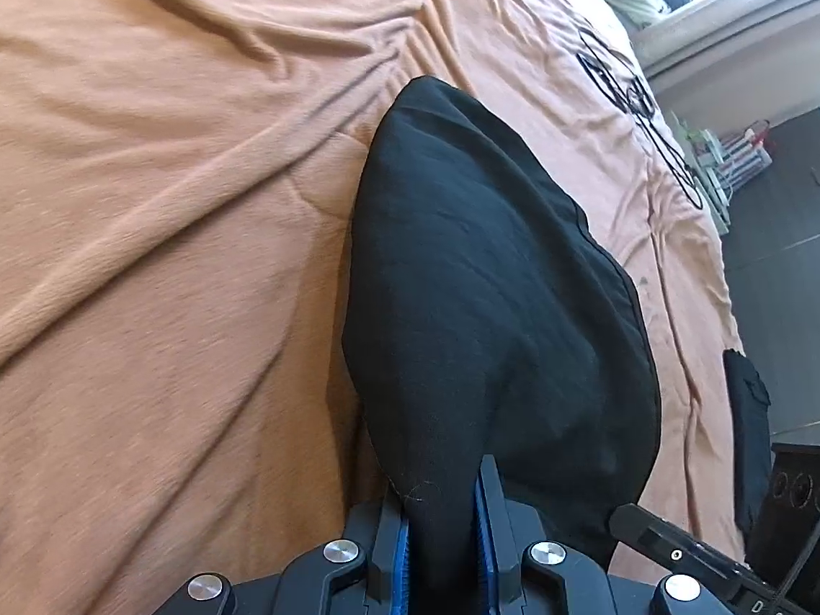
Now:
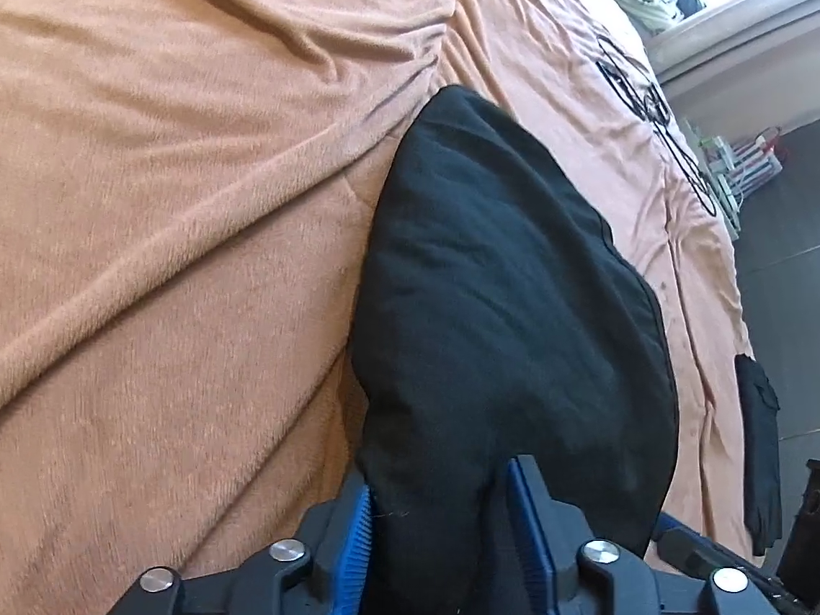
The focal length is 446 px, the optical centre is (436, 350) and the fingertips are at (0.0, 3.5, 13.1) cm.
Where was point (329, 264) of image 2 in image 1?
[268, 266]
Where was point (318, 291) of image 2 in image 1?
[252, 295]
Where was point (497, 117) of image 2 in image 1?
[471, 105]
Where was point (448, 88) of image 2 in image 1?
[420, 78]
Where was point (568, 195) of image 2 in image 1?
[543, 183]
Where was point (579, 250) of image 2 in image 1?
[556, 235]
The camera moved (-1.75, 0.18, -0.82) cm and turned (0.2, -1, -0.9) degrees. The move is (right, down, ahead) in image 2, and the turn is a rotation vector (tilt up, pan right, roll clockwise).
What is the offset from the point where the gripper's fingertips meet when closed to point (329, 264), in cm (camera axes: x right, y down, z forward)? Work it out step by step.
In image 1: (268, 266)
Lens distortion: too large to triangulate
Depth by eye ≈ 14.9 cm
Right of the camera ≈ -3.7 cm
Down from the camera ≈ -3.0 cm
From the fingertips = (right, down, depth) − fingertips = (-3.7, -3.0, 14.9) − (0.0, 3.5, 13.1) = (-3.7, -6.5, 1.8) cm
Would the fingertips close on that exact spot? no
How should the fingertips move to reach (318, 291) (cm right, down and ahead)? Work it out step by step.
In image 1: (252, 295)
Lens distortion: too large to triangulate
Depth by eye ≈ 14.2 cm
Right of the camera ≈ -3.9 cm
Down from the camera ≈ -2.0 cm
From the fingertips = (right, down, depth) − fingertips = (-3.9, -2.0, 14.2) − (0.0, 3.5, 13.1) = (-3.9, -5.5, 1.1) cm
Would the fingertips close on that exact spot? no
